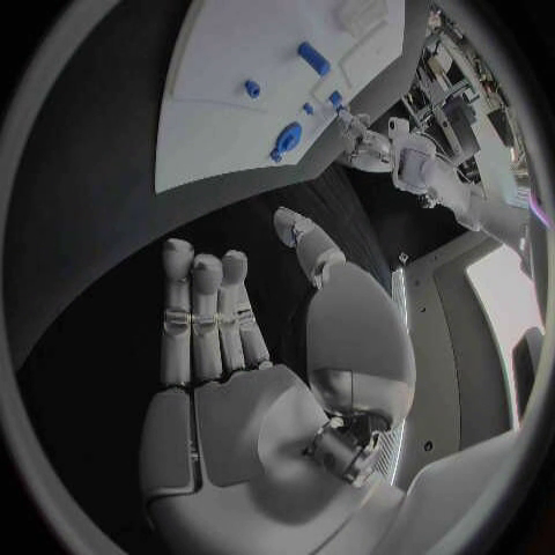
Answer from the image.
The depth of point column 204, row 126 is 13.8 cm.
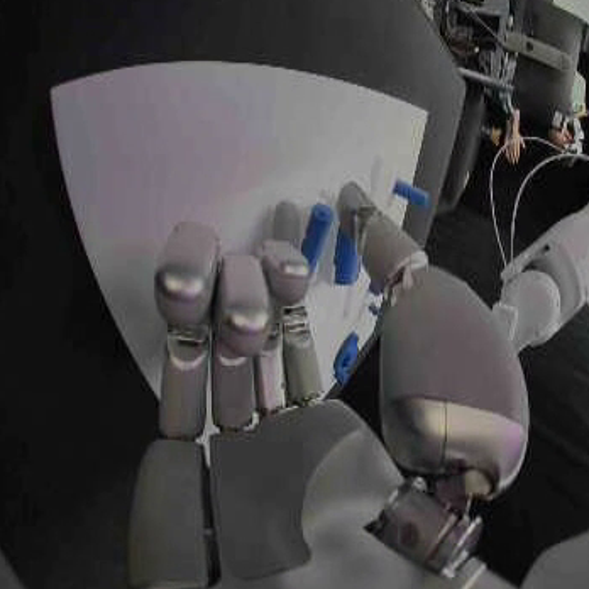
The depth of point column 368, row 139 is 17.7 cm.
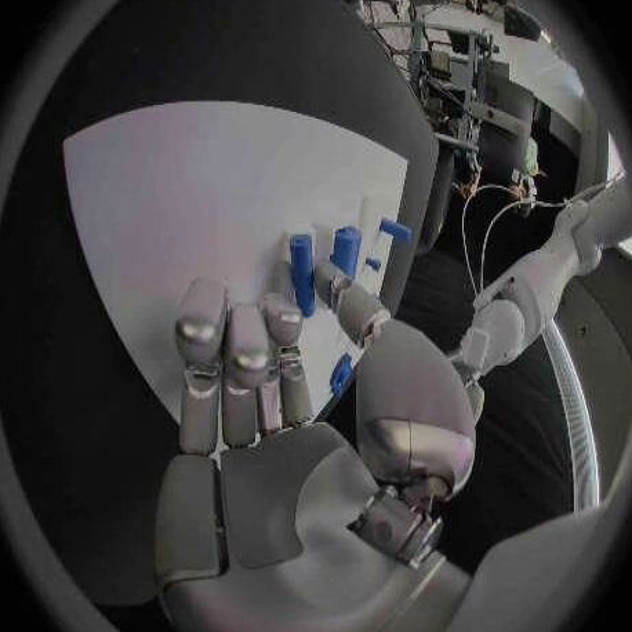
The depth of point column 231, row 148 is 7.5 cm.
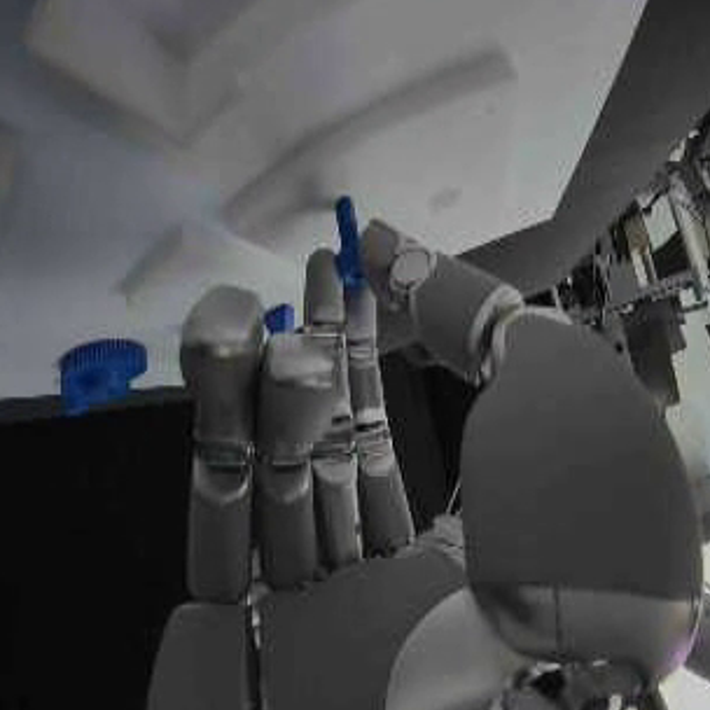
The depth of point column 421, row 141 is 10.8 cm.
